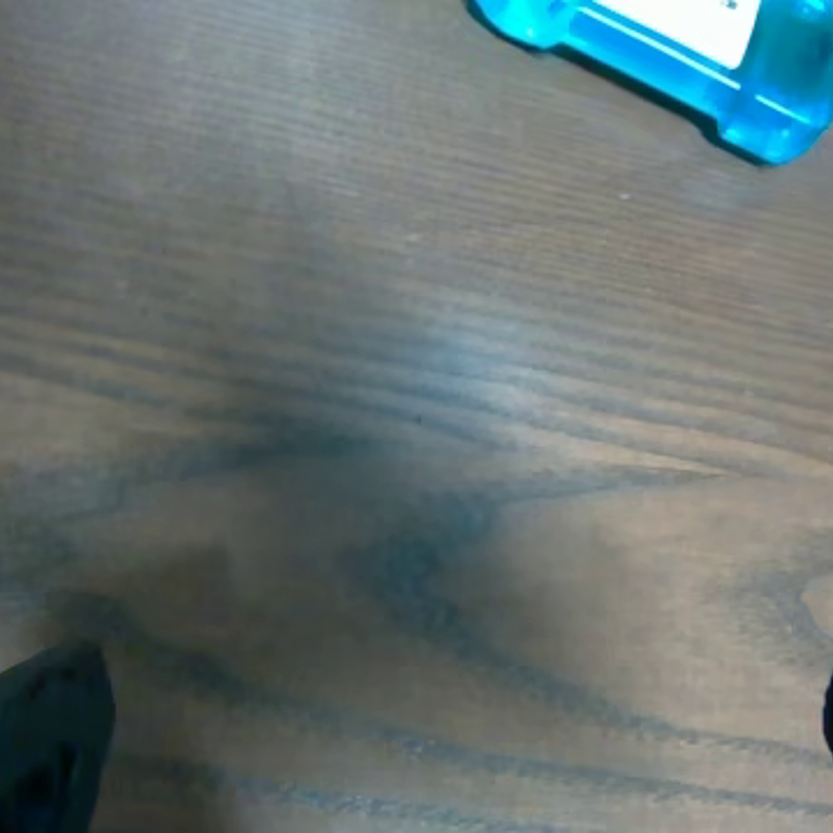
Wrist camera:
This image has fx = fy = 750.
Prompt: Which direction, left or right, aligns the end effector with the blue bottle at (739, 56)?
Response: Right

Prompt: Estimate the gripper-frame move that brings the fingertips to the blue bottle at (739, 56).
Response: 93mm to the right, 71mm up and 207mm forward

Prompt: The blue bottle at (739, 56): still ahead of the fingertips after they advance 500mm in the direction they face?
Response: No

